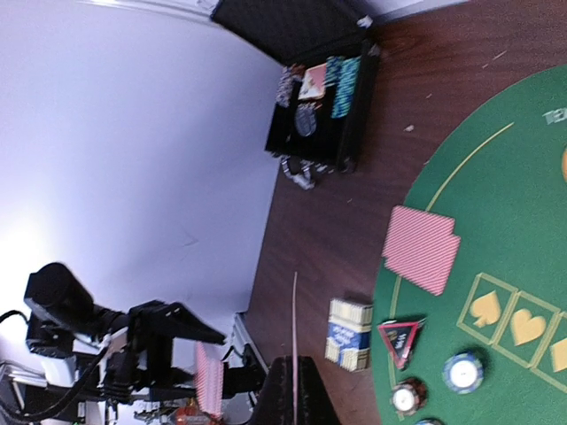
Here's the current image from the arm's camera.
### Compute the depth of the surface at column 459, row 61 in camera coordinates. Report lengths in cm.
The depth is 27.7 cm.

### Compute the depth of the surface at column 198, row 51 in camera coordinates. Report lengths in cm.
The depth is 58.1 cm.

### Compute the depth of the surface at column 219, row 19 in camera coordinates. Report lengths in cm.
The depth is 52.7 cm.

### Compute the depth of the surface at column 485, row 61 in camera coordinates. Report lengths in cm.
The depth is 24.5 cm.

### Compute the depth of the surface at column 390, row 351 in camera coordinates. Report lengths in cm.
The depth is 30.8 cm.

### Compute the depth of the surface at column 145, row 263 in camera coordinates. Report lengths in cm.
The depth is 66.2 cm.

